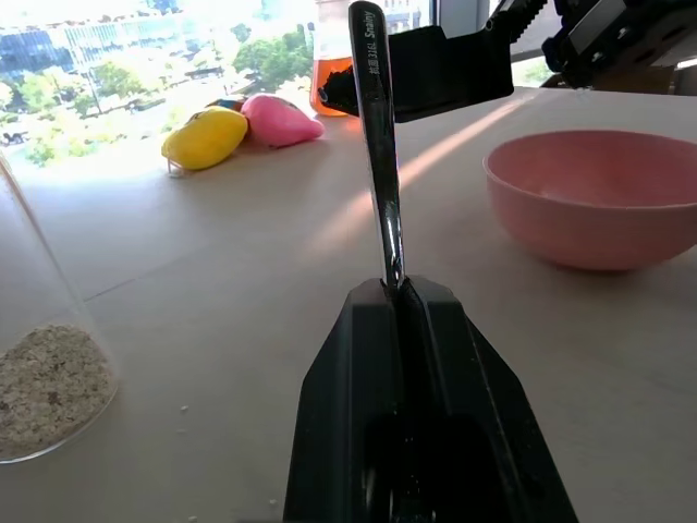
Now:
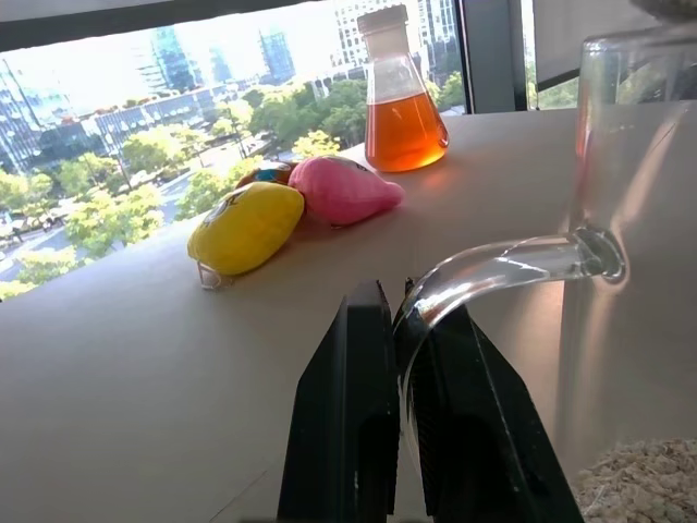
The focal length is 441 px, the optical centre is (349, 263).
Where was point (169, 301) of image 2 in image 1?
[143, 182]
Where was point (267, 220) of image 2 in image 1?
[219, 134]
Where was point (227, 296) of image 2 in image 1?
[185, 181]
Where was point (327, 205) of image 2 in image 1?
[265, 130]
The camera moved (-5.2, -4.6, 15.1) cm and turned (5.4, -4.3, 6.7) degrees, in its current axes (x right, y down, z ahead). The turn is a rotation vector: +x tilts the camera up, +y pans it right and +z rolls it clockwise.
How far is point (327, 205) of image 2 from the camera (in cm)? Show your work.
In image 1: (265, 130)
Lens distortion: small
Without the rotation = (265, 130) rotated by (-5.4, 4.3, -6.7) degrees = (288, 184)
Parallax in x = 288 − 327 = -39 px
Pixels from centre = 288 − 349 = -61 px
Depth = (focal length × move right − pixels from centre × move ahead) / parallax = (441 × (-5.2) − (-61) × 15.1) / (-39) = (-2293.2 − (-921.1)) / (-39) = -1372.1 / (-39) = 35.2 cm
